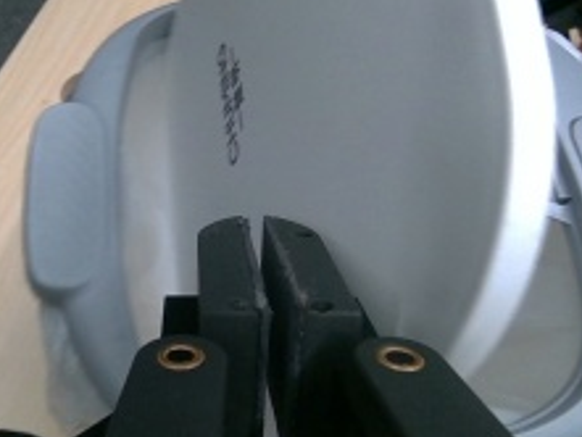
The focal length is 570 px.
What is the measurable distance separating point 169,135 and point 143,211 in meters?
0.033

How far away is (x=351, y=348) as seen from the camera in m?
0.085

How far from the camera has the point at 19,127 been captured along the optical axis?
46.5 cm

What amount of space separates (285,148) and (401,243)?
51 mm

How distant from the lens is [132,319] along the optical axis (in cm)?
16.4

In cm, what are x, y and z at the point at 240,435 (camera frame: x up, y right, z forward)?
(-3.2, -0.8, 8.4)

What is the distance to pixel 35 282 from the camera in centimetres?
16.2

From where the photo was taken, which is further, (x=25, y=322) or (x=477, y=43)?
(x=25, y=322)

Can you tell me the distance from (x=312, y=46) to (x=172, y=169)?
0.297 ft

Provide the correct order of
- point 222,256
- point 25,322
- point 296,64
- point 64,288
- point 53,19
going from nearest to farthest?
point 222,256 < point 296,64 < point 64,288 < point 25,322 < point 53,19

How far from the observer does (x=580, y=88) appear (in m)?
0.238

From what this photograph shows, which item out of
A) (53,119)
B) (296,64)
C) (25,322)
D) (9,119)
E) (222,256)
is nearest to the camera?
(222,256)

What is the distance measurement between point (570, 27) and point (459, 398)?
0.476m

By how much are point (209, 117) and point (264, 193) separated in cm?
4.6

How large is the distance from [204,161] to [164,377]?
0.120 meters

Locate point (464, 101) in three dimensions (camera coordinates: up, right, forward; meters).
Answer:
(0.016, 0.023, 0.082)

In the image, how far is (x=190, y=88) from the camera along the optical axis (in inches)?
7.60

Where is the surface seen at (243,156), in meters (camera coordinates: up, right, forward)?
(0.018, -0.014, 0.163)

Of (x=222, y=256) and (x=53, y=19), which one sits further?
(x=53, y=19)

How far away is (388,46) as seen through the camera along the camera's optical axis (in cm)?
9.4

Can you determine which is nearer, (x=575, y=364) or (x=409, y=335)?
(x=409, y=335)

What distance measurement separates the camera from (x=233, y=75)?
170 millimetres

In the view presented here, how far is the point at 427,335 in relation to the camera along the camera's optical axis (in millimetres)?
88
